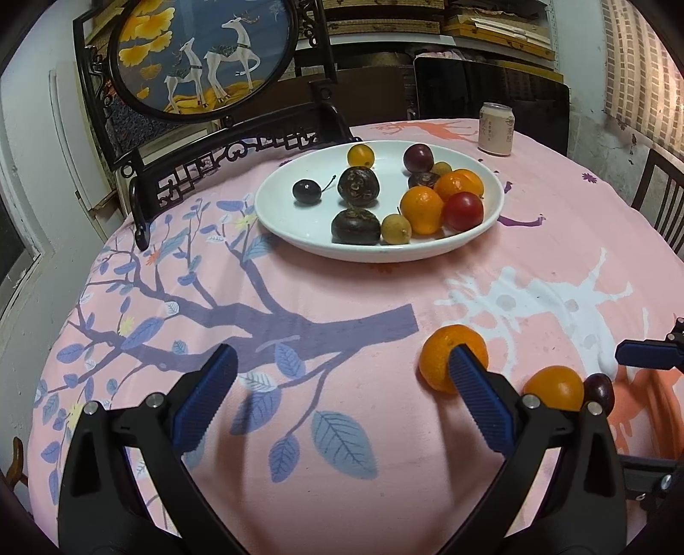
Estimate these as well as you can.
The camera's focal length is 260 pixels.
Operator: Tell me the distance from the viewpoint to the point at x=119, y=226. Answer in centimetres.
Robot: 101
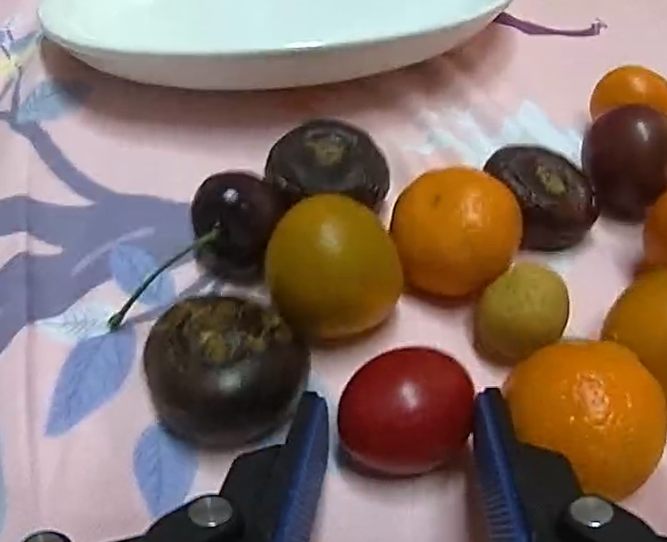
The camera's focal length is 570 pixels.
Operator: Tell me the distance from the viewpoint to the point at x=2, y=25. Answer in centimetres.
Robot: 30
